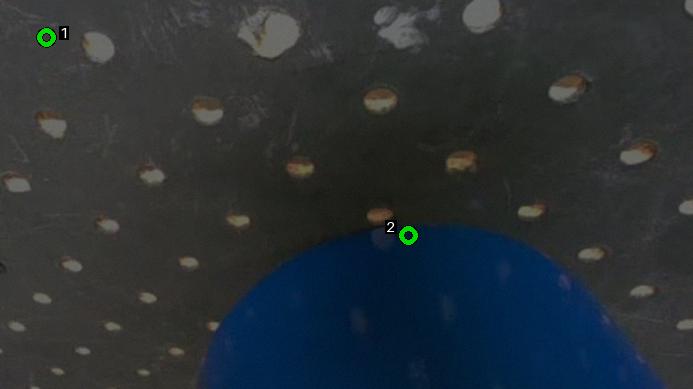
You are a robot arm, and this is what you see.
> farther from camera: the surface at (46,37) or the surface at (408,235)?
The surface at (408,235).
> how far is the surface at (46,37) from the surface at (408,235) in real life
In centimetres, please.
~6.6 centimetres.
